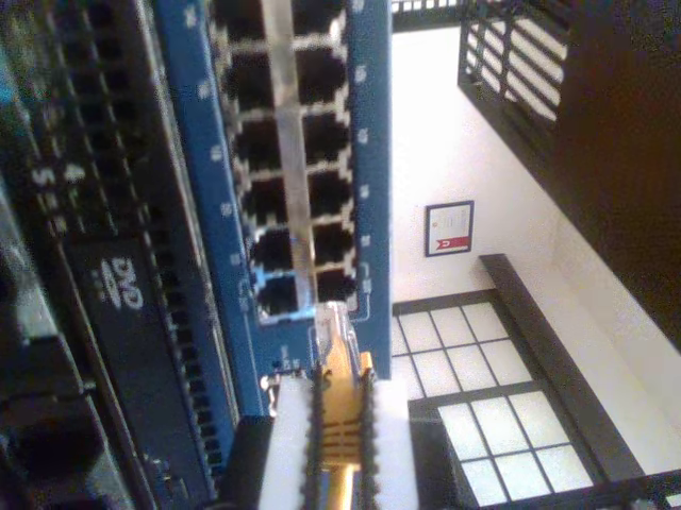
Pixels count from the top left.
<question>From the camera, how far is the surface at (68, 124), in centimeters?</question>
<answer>11.8 centimeters</answer>
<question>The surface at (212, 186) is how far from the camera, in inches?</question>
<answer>5.6 inches</answer>
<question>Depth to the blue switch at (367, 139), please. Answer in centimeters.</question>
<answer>14.3 centimeters</answer>
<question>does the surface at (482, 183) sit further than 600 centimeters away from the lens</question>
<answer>no</answer>
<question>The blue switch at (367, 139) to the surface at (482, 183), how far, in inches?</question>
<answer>176.3 inches</answer>
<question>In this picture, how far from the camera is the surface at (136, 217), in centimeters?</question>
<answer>13.2 centimeters</answer>
